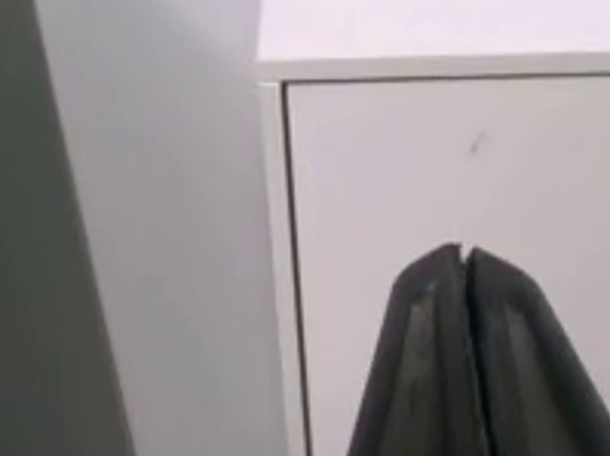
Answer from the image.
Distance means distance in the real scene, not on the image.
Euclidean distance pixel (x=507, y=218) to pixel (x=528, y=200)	0.014 meters.
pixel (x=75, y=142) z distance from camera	0.781 meters.
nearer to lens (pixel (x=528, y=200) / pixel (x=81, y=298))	Pixel (x=528, y=200).
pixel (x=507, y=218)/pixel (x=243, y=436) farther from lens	Pixel (x=243, y=436).
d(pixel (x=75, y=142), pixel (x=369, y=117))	0.390 meters.
